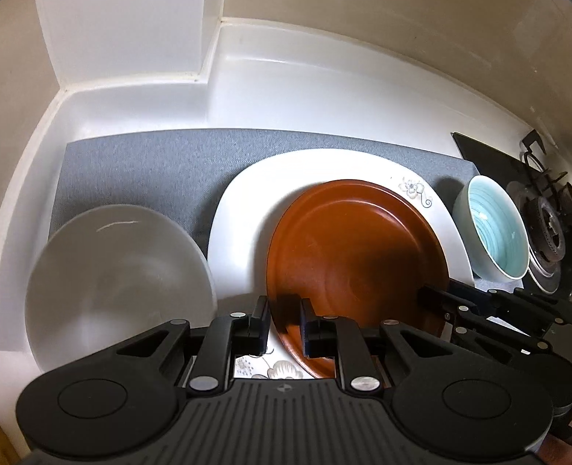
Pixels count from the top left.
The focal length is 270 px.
Relative to the camera, is pixel <132, 99> nearer than pixel <418, 172>?
yes
Which is nearer to the camera, would you say: pixel <216, 196> or pixel <245, 280>?
pixel <245, 280>
What is the Euclidean distance between pixel <216, 196> and pixel <245, 280>? (Unit: inches)
3 inches
Which one is closer to the lens, pixel <165, 452> or pixel <438, 55>, in this image?
pixel <165, 452>
What distance is pixel <176, 110> from the camera at? (Unit: inches)
9 inches
Let me check the distance from pixel <418, 172> to pixel <438, 55>. (Unit: inches)
9 inches
